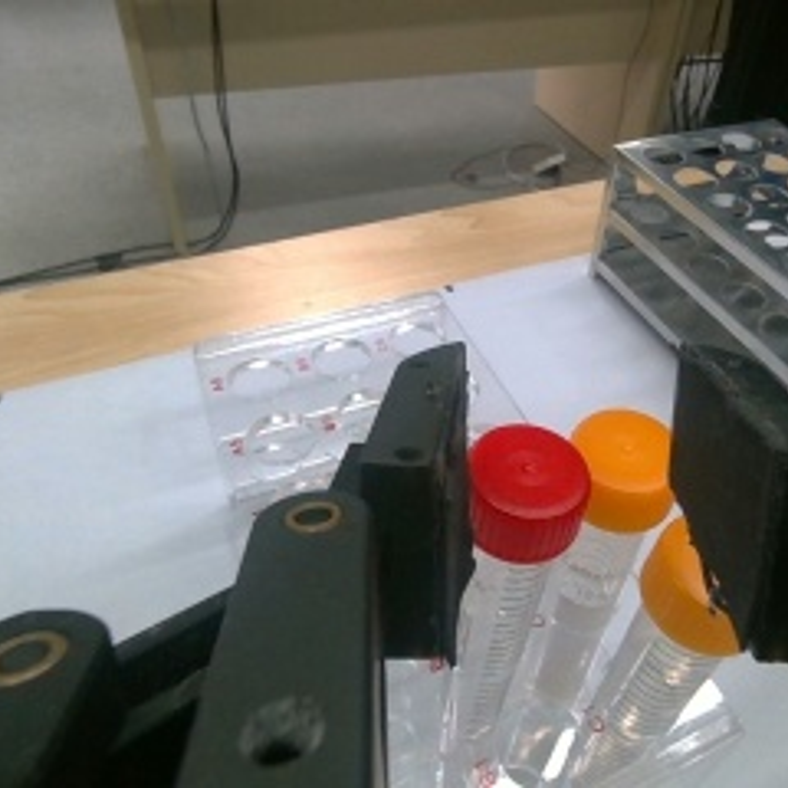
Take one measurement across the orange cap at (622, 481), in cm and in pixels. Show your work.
True size ≈ 2.1 cm
Opposite edges: (619, 411), (625, 529)
Size in the image = √((625 − 619)² + (529 − 411)²) = 118 px
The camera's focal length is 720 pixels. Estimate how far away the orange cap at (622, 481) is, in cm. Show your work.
Depth = focal length × true size ÷ size in the image = 720 × 2.1 ÷ 118 = 12.8 cm
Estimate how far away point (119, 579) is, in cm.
22.9
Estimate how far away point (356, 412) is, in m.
0.20
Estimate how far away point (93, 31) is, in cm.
245.6
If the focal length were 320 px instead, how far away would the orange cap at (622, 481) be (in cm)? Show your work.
Depth = focal length × true size ÷ size in the image = 320 × 2.1 ÷ 118 = 5.7 cm
